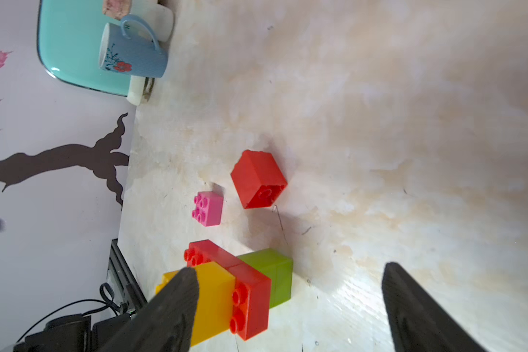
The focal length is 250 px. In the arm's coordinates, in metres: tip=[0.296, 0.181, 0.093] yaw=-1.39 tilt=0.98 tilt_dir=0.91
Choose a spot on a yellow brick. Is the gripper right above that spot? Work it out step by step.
Yellow brick: at (217, 281)
Spot straight below the gripper: (389, 247)
Error right in the picture: about -0.090 m
Error up in the picture: about -0.024 m
Picture right, in the arm's axes = (cos(yaw), sin(yaw)) = (cos(-1.39), sin(-1.39)) = (0.180, -0.984)
Picture up, in the arm's axes = (-sin(yaw), cos(yaw)) = (0.984, 0.180)
Move = error right * picture right + error up * picture up = -0.090 * (0.180, -0.984) + (-0.024) * (0.984, 0.180) = (-0.040, 0.084) m
Goal = tip + move = (0.296, 0.181) + (-0.040, 0.084) = (0.256, 0.265) m
Length of the move = sqrt((-0.040)^2 + 0.084^2) = 0.093 m
Lined up (within 0.02 m)? 0.093 >= 0.02, so no
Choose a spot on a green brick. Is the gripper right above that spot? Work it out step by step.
Green brick: at (268, 261)
Spot straight below the gripper: (389, 247)
Error right in the picture: about -0.096 m
Error up in the picture: about -0.021 m
Picture right, in the arm's axes = (cos(yaw), sin(yaw)) = (cos(-1.39), sin(-1.39)) = (0.180, -0.984)
Picture up, in the arm's axes = (-sin(yaw), cos(yaw)) = (0.984, 0.180)
Move = error right * picture right + error up * picture up = -0.096 * (0.180, -0.984) + (-0.021) * (0.984, 0.180) = (-0.038, 0.091) m
Goal = tip + move = (0.296, 0.181) + (-0.038, 0.091) = (0.258, 0.272) m
Length of the move = sqrt((-0.038)^2 + 0.091^2) = 0.099 m
Lined up (within 0.02 m)? 0.099 >= 0.02, so no
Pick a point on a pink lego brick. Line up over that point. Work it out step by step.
Pink lego brick: at (209, 202)
Spot straight below the gripper: (389, 247)
Error right in the picture: about -0.206 m
Error up in the picture: about 0.021 m
Picture right, in the arm's axes = (cos(yaw), sin(yaw)) = (cos(-1.39), sin(-1.39)) = (0.180, -0.984)
Picture up, in the arm's axes = (-sin(yaw), cos(yaw)) = (0.984, 0.180)
Move = error right * picture right + error up * picture up = -0.206 * (0.180, -0.984) + 0.021 * (0.984, 0.180) = (-0.016, 0.206) m
Goal = tip + move = (0.296, 0.181) + (-0.016, 0.206) = (0.280, 0.387) m
Length of the move = sqrt((-0.016)^2 + 0.206^2) = 0.207 m
Already lined up (within 0.02 m)? 0.207 >= 0.02, so no
